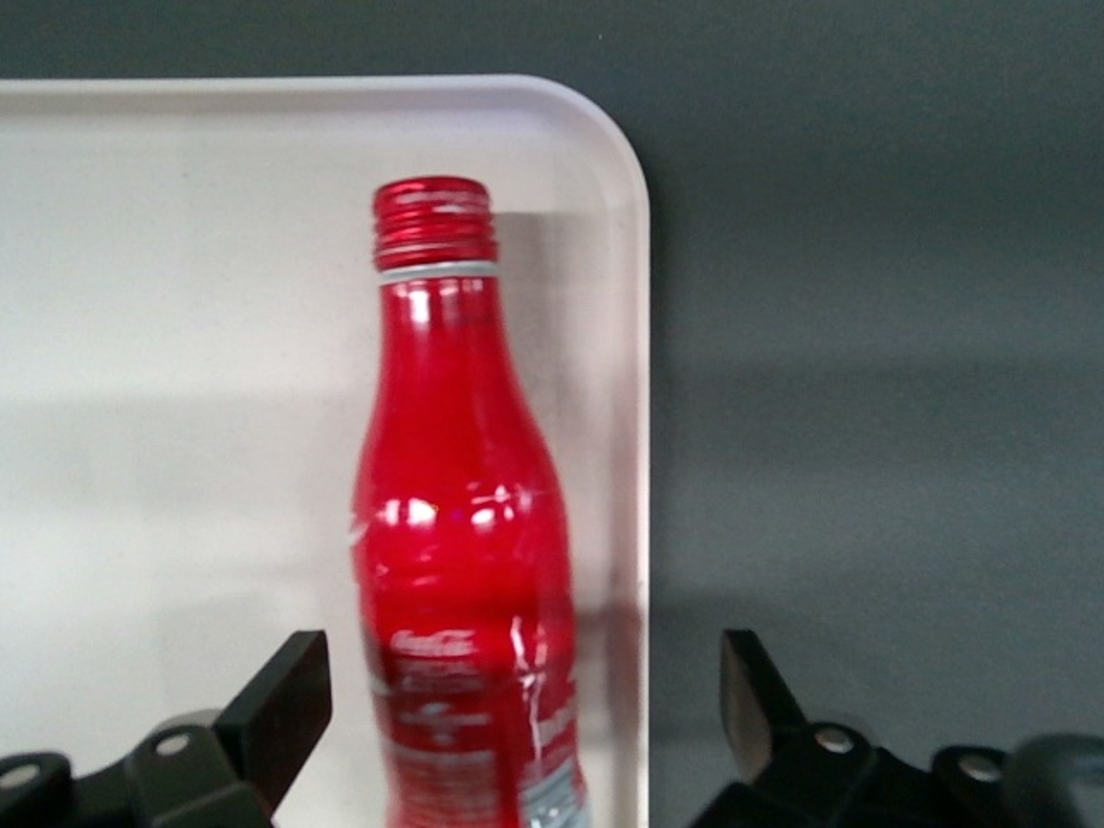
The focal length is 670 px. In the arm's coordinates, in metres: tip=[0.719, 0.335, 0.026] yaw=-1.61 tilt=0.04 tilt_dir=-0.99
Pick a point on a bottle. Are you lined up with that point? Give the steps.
Bottle: pixel (459, 570)
Going straight down, the gripper lands at: (518, 643)
Offset right in the picture ≈ -0.011 m
Offset up in the picture ≈ 0.023 m
Picture right, in the arm's axes = (cos(yaw), sin(yaw)) = (cos(-1.61), sin(-1.61)) = (-0.039, -0.999)
Picture up, in the arm's axes = (-sin(yaw), cos(yaw)) = (0.999, -0.039)
Move = offset right * picture right + offset up * picture up = -0.011 * (-0.039, -0.999) + 0.023 * (0.999, -0.039) = (0.023, 0.010) m
New position = tip + move = (0.719, 0.335) + (0.023, 0.010) = (0.742, 0.345) m
Distance to move = sqrt(0.023^2 + 0.010^2) = 0.025 m
Lined up (within 0.02 m)? 0.025 >= 0.02, so no
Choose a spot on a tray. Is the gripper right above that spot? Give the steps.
Tray: pixel (175, 345)
Going straight down, the gripper lands at: (518, 643)
Offset right in the picture ≈ -0.095 m
Offset up in the picture ≈ 0.070 m
Picture right, in the arm's axes = (cos(yaw), sin(yaw)) = (cos(-1.61), sin(-1.61)) = (-0.039, -0.999)
Picture up, in the arm's axes = (-sin(yaw), cos(yaw)) = (0.999, -0.039)
Move = offset right * picture right + offset up * picture up = -0.095 * (-0.039, -0.999) + 0.070 * (0.999, -0.039) = (0.074, 0.092) m
New position = tip + move = (0.719, 0.335) + (0.074, 0.092) = (0.793, 0.427) m
Distance to move = sqrt(0.074^2 + 0.092^2) = 0.118 m
Lined up (within 0.02 m)? 0.118 >= 0.02, so no
